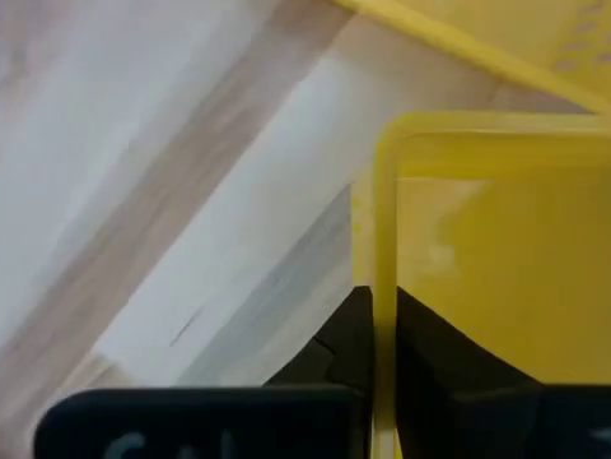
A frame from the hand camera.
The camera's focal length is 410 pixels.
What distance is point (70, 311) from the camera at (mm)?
roughly 217 millimeters
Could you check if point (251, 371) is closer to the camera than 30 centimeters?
yes
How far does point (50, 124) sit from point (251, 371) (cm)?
roughly 15.1 centimeters
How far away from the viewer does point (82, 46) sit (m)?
roughly 0.189 meters
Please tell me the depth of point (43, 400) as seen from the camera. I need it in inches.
roughly 9.1 inches
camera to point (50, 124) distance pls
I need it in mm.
roughly 198 millimeters
